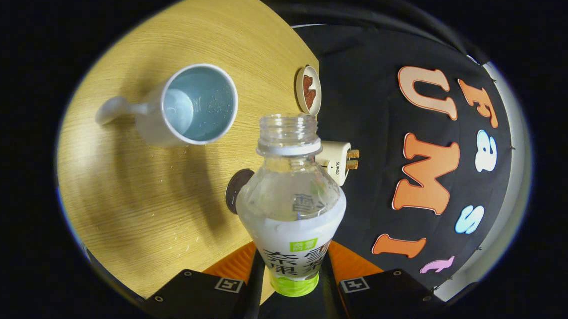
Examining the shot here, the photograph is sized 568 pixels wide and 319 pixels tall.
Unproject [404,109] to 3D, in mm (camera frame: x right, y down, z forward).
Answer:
(500, -259, 527)

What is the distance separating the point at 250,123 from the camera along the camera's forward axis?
1.264ft

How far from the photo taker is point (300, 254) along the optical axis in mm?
79

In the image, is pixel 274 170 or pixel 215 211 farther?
pixel 215 211

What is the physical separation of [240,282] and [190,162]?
0.248 m

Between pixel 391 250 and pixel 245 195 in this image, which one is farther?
pixel 391 250

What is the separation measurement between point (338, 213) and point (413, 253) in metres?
0.888

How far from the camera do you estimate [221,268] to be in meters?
0.084

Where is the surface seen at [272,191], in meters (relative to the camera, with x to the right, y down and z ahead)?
(-0.006, 0.018, 0.080)

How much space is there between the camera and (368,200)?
24.33 inches

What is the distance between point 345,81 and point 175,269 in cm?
96.2

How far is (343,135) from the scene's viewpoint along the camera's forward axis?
26.55 inches

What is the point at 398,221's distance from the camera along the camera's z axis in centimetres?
54.0

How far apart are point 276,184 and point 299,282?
4.49 inches

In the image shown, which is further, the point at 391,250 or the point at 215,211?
the point at 391,250

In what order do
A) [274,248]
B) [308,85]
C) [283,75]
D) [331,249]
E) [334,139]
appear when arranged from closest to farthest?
[274,248] → [331,249] → [283,75] → [308,85] → [334,139]

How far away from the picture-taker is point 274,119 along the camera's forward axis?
0.078 meters

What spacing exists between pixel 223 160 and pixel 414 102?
761 mm

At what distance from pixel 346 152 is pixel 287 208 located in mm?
456

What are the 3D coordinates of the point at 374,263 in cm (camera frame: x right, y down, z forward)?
(46.4, 61.5, 58.3)

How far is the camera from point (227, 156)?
0.333 meters

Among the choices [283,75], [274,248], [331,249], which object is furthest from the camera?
[283,75]

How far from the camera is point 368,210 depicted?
24.20 inches
